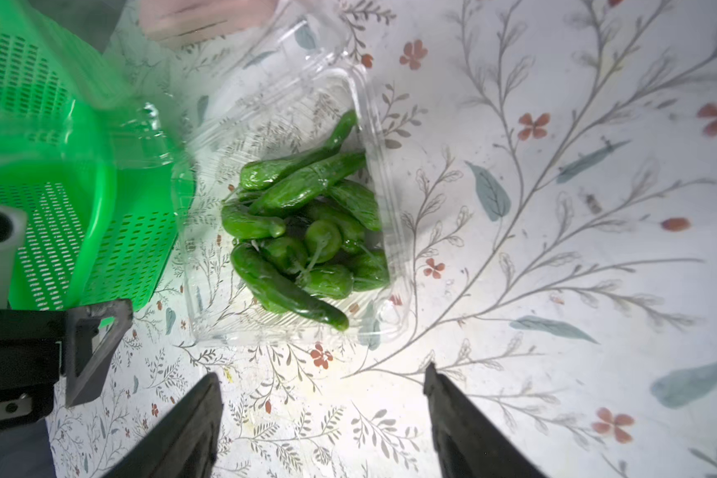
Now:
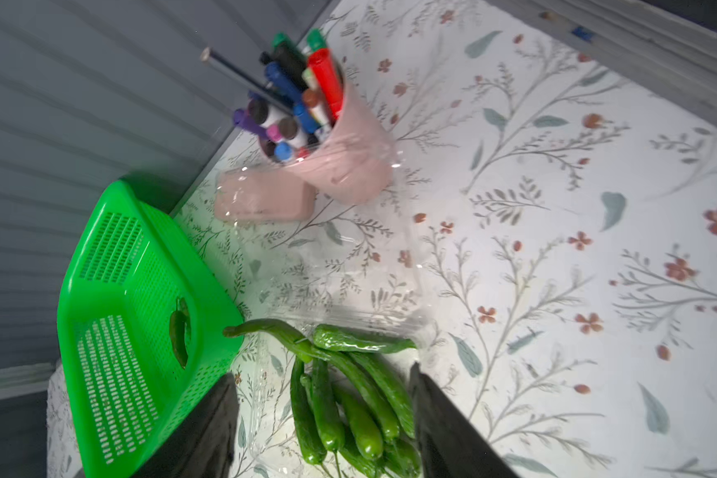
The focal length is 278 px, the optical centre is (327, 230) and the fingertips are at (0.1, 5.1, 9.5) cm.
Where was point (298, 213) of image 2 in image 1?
out of view
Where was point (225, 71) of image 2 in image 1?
out of view
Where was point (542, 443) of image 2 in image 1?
[583, 302]
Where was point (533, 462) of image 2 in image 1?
[563, 325]
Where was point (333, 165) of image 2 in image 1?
out of view
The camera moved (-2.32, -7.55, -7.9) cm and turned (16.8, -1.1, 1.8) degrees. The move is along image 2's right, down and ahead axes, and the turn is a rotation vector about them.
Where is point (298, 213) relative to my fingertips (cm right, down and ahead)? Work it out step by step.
In image 1: out of view, so can't triangulate
Estimated depth ~ 33.1 cm
Right of the camera = (x - centre x) * depth / focal length = (298 - 327) * 33.1 / 278 = -3.5 cm
Down from the camera = (y - centre y) * depth / focal length = (213 - 230) * 33.1 / 278 = -2.0 cm
From the fingertips = (right, down, depth) - fingertips = (-3.5, -2.0, 33.1) - (0.1, 5.1, 9.5) = (-3.6, -7.1, 23.6) cm
Is that point where the fingertips would close? no
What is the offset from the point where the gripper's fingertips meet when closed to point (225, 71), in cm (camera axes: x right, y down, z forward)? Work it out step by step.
In image 1: out of view, so can't triangulate
Estimated depth ~ 18.6 cm
Right of the camera ~ -6.8 cm
Down from the camera ~ -9.9 cm
From the fingertips = (right, down, depth) - fingertips = (-6.8, -9.9, 18.6) - (0.1, 5.1, 9.5) = (-6.9, -15.0, 9.1) cm
Is that point where the fingertips would close? no
